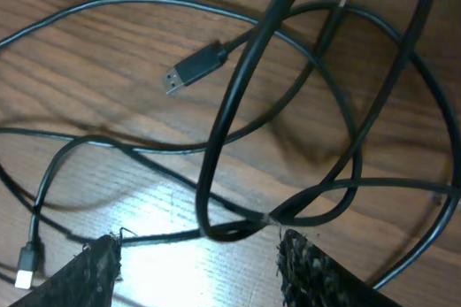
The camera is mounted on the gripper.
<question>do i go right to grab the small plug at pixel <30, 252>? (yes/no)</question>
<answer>no</answer>
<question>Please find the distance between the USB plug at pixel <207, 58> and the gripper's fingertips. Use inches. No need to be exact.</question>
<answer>About 5 in.</answer>
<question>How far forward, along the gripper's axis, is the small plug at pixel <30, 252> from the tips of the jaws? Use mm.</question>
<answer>Still 104 mm.</answer>
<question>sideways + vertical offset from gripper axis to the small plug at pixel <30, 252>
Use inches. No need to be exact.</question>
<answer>The gripper should go 5 in left and 4 in down.</answer>
